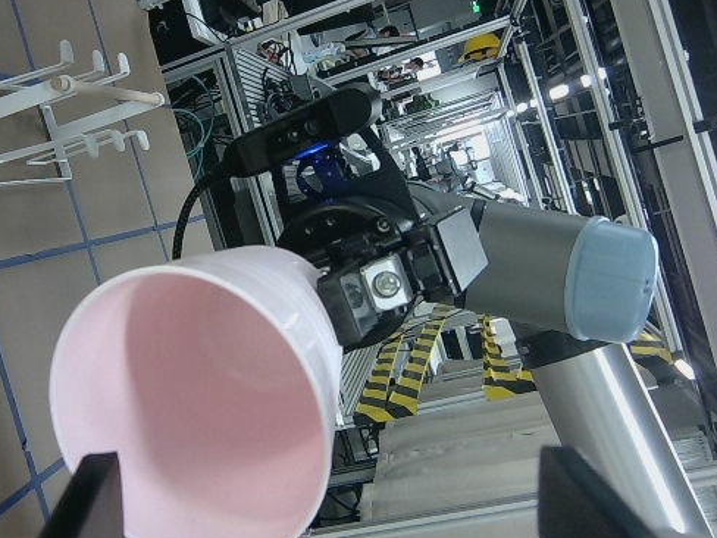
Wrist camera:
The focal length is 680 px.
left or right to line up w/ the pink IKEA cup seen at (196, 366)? left
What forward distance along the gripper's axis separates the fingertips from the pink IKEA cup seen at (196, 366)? 8.4 centimetres
